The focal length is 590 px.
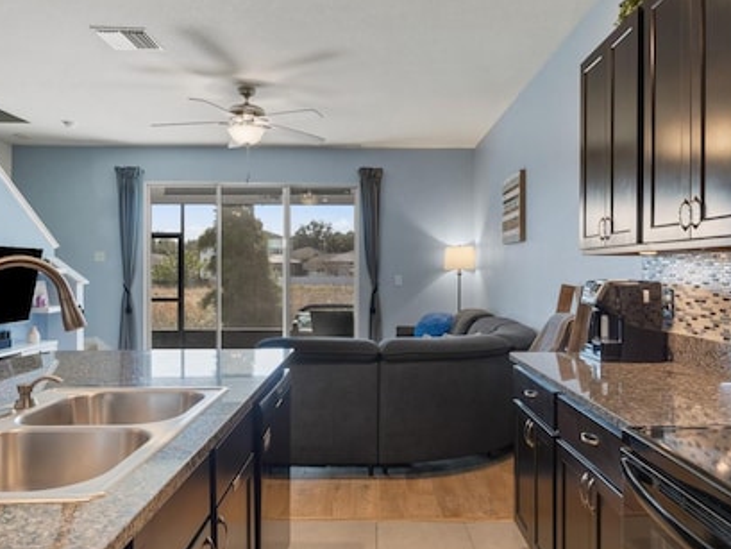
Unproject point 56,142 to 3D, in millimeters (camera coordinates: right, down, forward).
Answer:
(-3516, -1511, 6768)

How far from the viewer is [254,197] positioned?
7.22 metres

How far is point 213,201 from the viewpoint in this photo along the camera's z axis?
719 cm

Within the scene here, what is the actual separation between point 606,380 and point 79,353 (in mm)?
2134

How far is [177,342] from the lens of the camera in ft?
23.7

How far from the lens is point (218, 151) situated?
7.03 meters

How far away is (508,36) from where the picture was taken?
357cm

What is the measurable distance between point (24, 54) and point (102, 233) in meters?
3.33

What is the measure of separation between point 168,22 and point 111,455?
9.10 feet

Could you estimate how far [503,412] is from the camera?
3893mm

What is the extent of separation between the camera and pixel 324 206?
725 cm

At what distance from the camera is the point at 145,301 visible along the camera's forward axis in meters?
7.09

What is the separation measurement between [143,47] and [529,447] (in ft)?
10.8

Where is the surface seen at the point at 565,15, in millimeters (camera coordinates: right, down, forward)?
(1123, -1457, 3264)

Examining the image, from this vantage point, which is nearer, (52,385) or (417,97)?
(52,385)

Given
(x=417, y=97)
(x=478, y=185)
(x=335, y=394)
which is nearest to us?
(x=335, y=394)

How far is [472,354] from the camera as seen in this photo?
375cm

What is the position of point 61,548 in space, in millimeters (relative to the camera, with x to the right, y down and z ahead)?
(-406, 364, 818)

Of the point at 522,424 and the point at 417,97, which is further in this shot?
the point at 417,97

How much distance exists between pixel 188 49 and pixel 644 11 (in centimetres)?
281

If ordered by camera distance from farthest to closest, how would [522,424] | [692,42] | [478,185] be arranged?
[478,185]
[522,424]
[692,42]

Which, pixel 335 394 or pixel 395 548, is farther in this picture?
pixel 335 394

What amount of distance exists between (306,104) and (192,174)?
98.0 inches
